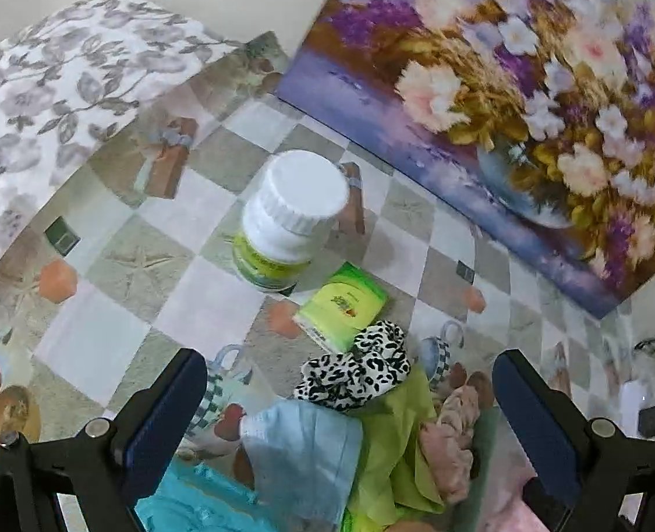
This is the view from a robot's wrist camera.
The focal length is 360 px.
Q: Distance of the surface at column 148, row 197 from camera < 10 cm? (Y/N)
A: N.
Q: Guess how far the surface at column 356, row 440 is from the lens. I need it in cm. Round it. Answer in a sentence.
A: Along the camera's viewing axis, the surface at column 356, row 440 is 21 cm out.
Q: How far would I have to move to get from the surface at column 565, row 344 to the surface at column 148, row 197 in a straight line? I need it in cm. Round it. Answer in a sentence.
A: The distance of the surface at column 565, row 344 from the surface at column 148, row 197 is about 50 cm.
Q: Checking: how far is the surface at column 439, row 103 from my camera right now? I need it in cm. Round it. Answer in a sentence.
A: The estimated depth of the surface at column 439, row 103 from the camera is 34 cm.
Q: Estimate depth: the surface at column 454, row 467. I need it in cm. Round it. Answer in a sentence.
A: In this image, the depth of the surface at column 454, row 467 is roughly 22 cm.
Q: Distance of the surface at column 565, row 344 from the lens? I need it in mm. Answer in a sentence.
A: Measured from the camera, the surface at column 565, row 344 is 387 mm away.
